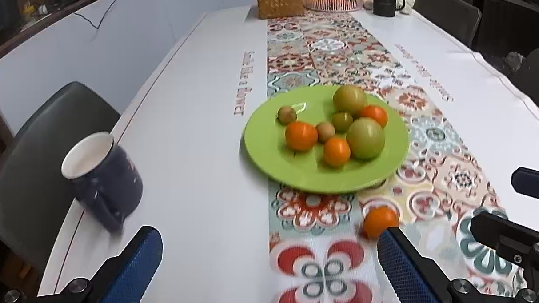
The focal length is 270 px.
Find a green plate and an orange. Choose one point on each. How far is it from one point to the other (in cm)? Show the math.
Green plate: at (306, 172), depth: about 30.9 cm
Orange: at (301, 134), depth: about 32.3 cm
Gap in the image plane: about 4.5 cm
Depth gap = 32.3 - 30.9 = 1.4 cm
Distance = sqrt(gap in the image plane^2 + depth gap^2) = sqrt(4.5^2 + 1.4^2) = 4.7 cm
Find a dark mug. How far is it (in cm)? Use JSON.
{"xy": [106, 182], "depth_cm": 26.0}
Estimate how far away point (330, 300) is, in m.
0.209
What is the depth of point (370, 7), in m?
0.869
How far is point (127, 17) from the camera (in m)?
1.198
